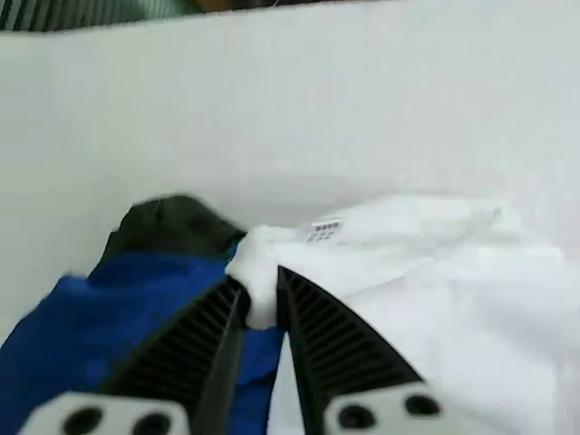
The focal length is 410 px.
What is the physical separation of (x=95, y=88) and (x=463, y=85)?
38.9 centimetres

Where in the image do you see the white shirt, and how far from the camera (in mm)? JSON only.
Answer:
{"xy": [435, 273], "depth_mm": 258}

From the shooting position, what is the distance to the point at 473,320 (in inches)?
10.62

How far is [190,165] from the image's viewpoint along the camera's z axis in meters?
0.408

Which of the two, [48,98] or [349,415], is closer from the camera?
[349,415]

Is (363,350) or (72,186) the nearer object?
(363,350)

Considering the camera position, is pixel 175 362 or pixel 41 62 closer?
pixel 175 362

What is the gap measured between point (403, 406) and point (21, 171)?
0.487 meters

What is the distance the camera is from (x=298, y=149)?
1.291 feet

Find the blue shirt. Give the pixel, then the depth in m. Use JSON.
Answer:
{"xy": [110, 309], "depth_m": 0.298}

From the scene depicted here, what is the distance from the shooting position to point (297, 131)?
1.312 ft

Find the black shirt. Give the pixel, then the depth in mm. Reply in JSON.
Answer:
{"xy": [168, 227], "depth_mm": 329}

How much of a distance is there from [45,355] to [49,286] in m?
0.118

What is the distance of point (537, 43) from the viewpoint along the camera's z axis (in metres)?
0.386

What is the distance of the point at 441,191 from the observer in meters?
0.356

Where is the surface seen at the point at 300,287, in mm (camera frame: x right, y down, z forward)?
(3, 21, 119)

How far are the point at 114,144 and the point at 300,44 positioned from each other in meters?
0.222

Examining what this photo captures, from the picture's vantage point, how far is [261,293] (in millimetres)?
124

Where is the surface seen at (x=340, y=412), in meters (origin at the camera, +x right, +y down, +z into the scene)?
(0.009, 0.035, 0.073)

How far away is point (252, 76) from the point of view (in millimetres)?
431
